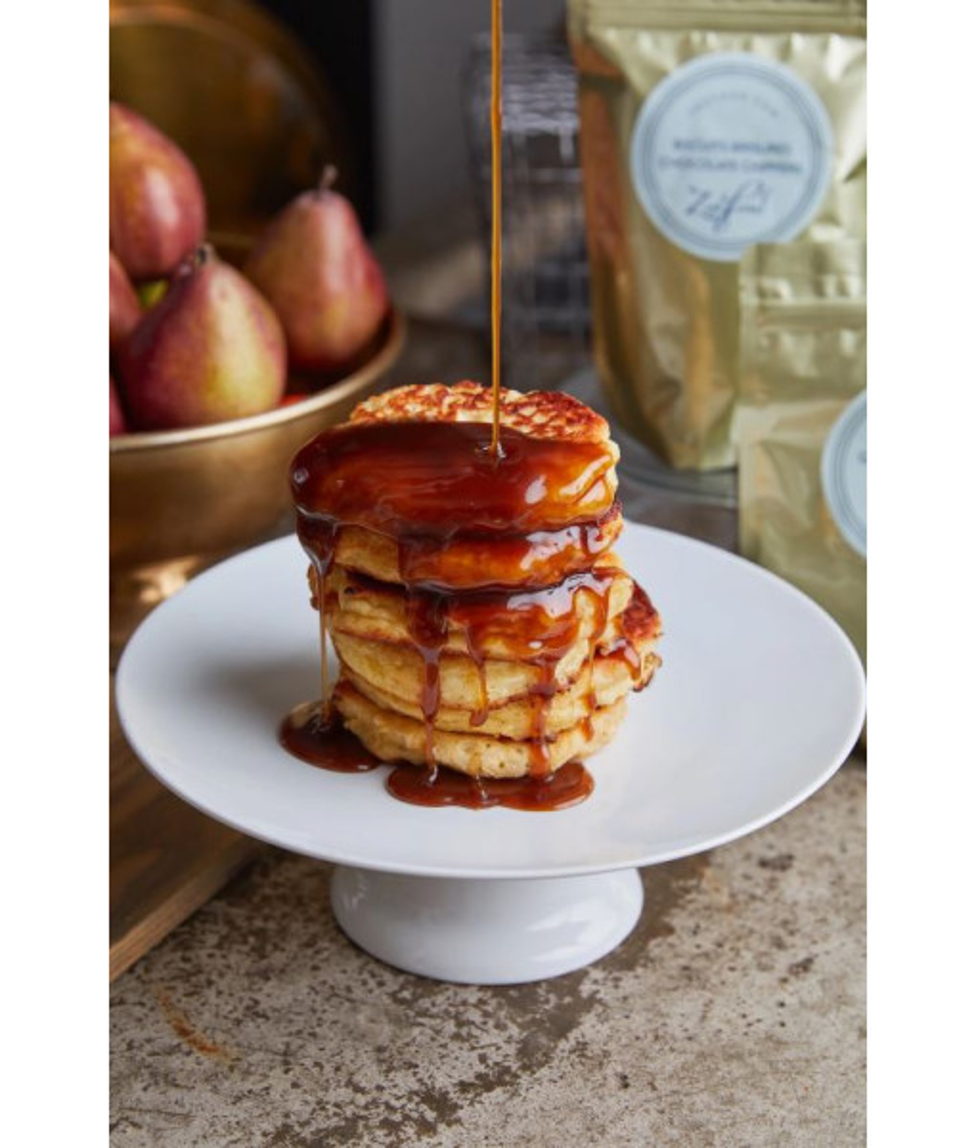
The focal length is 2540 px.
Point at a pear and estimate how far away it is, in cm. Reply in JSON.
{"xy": [320, 280], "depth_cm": 101.3}
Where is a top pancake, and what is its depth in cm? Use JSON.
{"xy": [460, 486], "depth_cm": 75.6}
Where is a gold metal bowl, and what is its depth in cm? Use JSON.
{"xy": [213, 488], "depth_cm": 94.2}
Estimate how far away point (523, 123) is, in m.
1.19
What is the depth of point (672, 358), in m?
1.08
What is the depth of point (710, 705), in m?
0.83
